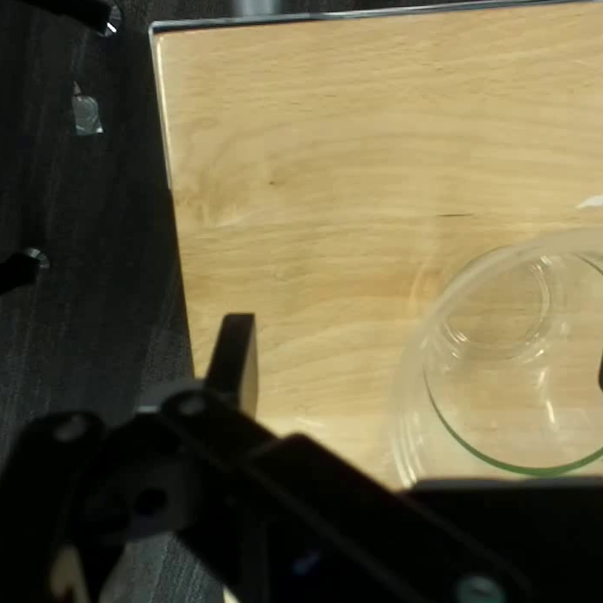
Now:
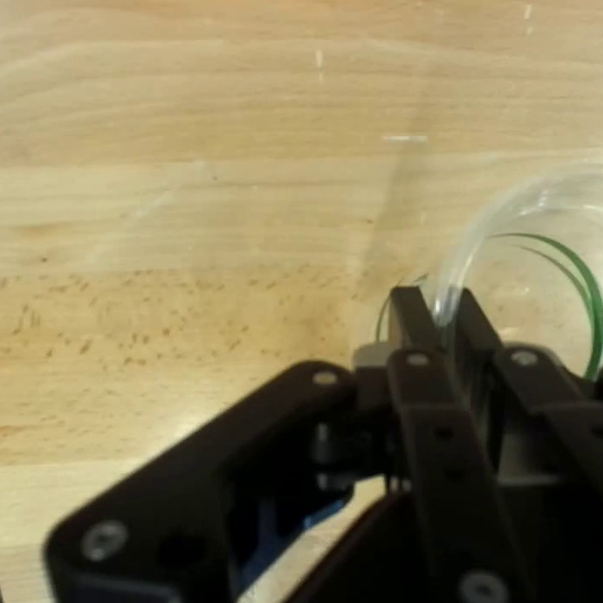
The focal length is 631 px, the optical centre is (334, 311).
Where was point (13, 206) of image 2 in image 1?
hidden
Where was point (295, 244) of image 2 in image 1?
hidden
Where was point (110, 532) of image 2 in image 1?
on the gripper
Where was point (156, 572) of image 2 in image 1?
on the gripper
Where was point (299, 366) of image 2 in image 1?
on the gripper
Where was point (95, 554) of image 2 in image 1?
on the gripper
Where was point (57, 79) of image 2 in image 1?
[332, 362]
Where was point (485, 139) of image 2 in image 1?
out of view
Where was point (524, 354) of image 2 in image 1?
on the gripper
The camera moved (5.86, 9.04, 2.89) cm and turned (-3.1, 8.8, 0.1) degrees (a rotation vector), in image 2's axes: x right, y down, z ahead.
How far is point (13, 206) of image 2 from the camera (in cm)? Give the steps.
Same point in image 1: hidden, so can't triangulate
Estimated depth ≈ 23.8 cm
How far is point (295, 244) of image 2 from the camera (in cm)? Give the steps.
Same point in image 1: hidden, so can't triangulate
Estimated depth ≈ 24.9 cm
